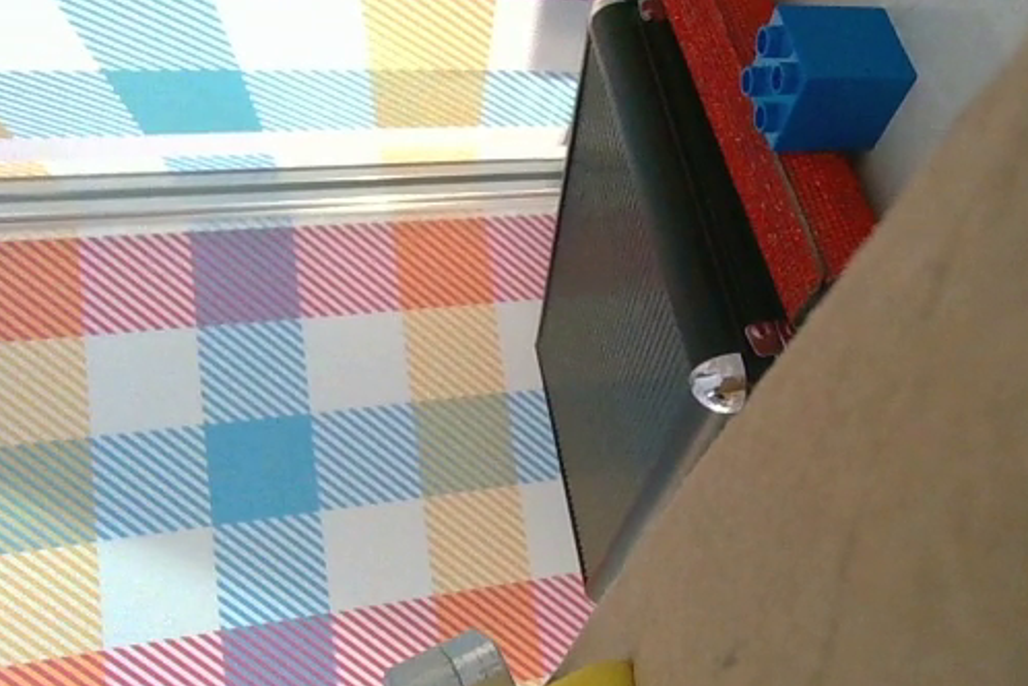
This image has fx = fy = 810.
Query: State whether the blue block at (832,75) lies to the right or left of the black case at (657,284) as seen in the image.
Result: Right.
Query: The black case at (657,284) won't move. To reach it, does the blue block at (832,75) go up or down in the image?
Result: Down.
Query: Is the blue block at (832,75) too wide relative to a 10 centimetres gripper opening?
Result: No.
